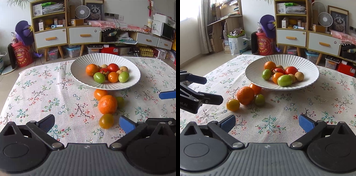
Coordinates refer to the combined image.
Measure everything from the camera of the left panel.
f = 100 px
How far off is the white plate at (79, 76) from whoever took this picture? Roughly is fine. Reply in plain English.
That's 0.27 m.
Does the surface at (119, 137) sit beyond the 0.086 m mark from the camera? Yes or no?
Yes.
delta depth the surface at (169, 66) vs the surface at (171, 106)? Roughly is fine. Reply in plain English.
0.21 m.
